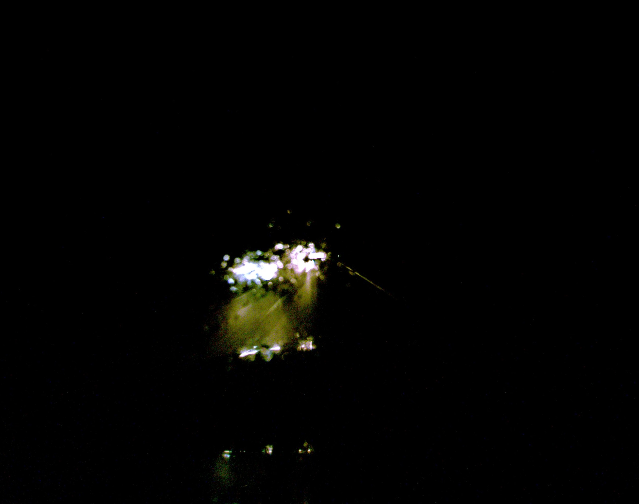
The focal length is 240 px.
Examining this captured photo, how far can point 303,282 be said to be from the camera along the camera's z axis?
11.9 meters

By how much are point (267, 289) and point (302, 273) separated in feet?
19.8

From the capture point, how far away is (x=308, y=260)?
4007 centimetres

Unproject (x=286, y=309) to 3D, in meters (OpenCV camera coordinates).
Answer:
(-1.03, 1.62, 6.59)

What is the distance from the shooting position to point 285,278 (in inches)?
475

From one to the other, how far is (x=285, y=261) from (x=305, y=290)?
9.59ft

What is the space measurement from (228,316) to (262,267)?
618cm

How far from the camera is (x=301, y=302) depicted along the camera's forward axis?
7264mm

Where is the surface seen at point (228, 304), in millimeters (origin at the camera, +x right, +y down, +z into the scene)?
(-2832, 1576, 7094)

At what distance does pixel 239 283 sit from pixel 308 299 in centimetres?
553

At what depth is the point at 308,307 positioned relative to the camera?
6.83 meters

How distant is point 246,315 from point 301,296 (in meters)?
2.45

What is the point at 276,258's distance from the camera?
1206cm

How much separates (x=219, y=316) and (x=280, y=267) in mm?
6466

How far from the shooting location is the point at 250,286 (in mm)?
11688

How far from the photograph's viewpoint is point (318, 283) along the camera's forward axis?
1193cm

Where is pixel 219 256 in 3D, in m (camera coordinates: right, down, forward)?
(-18.38, 1.04, 42.21)

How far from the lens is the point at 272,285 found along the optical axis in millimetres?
11725
